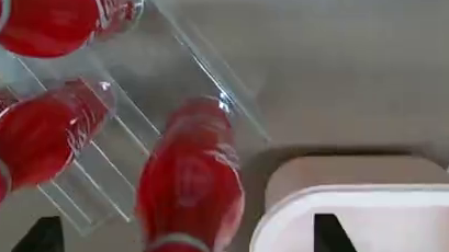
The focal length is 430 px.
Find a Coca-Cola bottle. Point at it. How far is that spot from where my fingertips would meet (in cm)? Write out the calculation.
Where the fingertips would meet: at (192, 217), depth ≈ 15.6 cm
Coca-Cola bottle: at (187, 210), depth ≈ 15.8 cm
Ahead = object depth - fingertip depth = 15.8 - 15.6 = 0.2 cm
Right of the fingertips ≈ -0.2 cm
Down from the fingertips ≈ -0.2 cm
Distance = √(ahead² + right² + down²) = √(0.2² + (-0.2)² + (-0.2)²) = 0.3 cm
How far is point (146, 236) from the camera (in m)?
0.154
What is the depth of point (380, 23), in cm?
43.5
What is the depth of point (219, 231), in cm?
15.6
